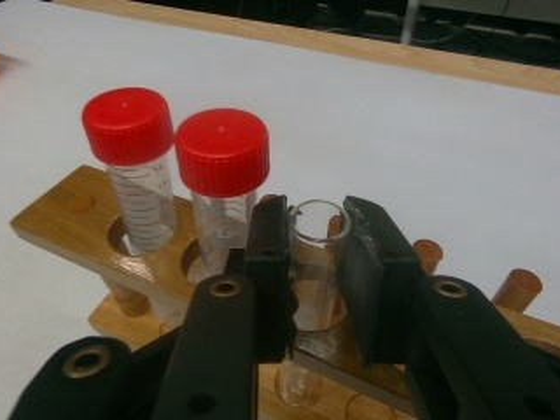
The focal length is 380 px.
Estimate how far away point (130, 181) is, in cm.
9.8
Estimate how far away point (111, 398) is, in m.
0.05
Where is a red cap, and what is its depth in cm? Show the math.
Pixel: (126, 121)
Opposite edges: (88, 136), (168, 117)
Span in pixels = sqrt((168 - 88)^2 + (136 - 117)^2) = 82 px
Physical span: about 1.9 cm
Depth = focal length * physical span / span in pixels = 380 * 1.9 / 82 = 8.8 cm
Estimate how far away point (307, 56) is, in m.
0.40
